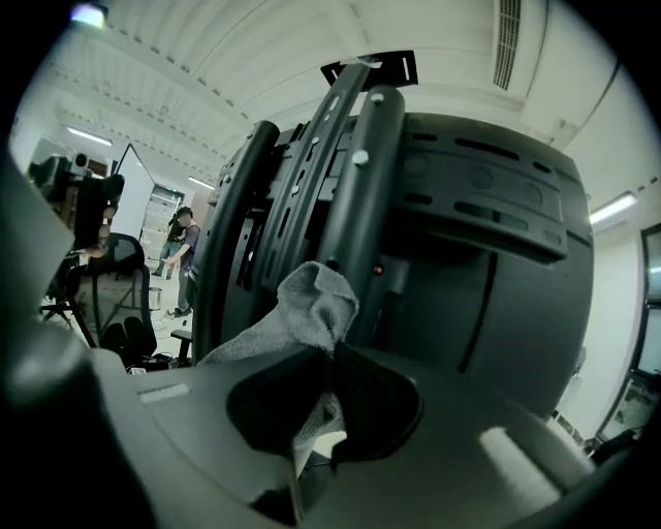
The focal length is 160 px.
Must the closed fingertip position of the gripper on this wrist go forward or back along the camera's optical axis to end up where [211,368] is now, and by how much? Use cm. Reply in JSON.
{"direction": "back", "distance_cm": 5.7}

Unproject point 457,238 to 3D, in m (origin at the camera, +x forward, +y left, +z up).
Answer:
(0.128, -0.124, 0.027)

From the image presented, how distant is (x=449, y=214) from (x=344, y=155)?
14.6 cm

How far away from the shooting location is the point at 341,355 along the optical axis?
0.095m

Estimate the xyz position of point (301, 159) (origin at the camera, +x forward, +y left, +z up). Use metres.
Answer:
(0.205, 0.045, 0.158)

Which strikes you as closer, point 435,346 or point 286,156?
point 435,346

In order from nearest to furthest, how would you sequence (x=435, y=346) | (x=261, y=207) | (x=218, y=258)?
(x=435, y=346) → (x=218, y=258) → (x=261, y=207)

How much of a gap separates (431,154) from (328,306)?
179 millimetres

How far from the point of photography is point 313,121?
210mm

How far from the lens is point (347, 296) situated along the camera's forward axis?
0.109 meters

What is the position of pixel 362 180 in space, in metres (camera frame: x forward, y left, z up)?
(0.111, -0.024, 0.066)

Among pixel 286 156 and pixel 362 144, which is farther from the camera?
pixel 286 156

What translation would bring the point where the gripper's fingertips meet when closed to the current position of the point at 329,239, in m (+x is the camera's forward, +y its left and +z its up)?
(0.015, -0.006, 0.074)

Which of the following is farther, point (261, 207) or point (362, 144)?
point (261, 207)

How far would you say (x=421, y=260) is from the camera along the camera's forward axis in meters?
0.183

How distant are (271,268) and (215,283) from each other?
0.102m

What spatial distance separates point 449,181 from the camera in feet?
0.391

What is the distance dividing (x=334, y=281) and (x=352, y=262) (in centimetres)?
2.0

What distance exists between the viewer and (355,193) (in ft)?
0.394

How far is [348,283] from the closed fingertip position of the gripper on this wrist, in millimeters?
45

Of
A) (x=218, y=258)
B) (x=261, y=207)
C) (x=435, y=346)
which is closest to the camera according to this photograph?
(x=435, y=346)

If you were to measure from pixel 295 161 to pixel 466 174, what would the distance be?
22.1cm

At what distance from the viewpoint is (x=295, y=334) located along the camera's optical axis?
0.104 meters

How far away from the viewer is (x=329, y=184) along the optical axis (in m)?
0.179

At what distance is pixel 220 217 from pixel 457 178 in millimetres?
302

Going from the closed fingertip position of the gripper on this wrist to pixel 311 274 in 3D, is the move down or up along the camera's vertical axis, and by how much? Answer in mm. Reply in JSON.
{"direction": "up", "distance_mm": 46}

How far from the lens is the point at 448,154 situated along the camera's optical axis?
12.0 cm
